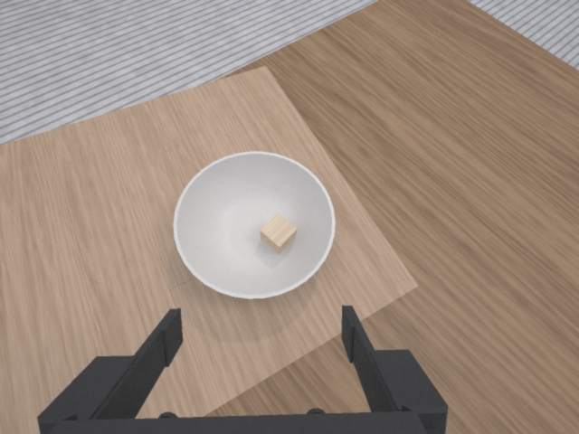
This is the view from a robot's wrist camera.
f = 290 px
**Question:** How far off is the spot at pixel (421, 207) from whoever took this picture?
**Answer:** Depth: 36.4 centimetres.

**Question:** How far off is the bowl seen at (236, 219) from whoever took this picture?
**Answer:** Depth: 33.3 centimetres.

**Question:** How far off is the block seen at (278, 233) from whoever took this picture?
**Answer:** Depth: 29.8 centimetres.

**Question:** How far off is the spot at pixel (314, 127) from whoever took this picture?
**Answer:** Depth: 40.5 centimetres.

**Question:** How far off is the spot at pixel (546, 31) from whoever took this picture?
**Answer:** Depth: 161.7 centimetres.

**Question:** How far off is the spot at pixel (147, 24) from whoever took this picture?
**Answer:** Depth: 139.1 centimetres.

